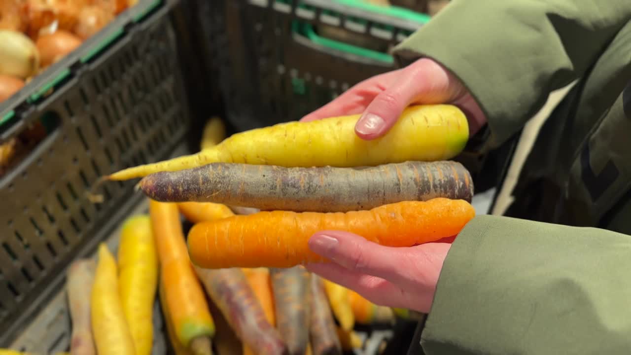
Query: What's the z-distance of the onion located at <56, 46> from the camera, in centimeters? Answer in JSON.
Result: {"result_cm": 79}
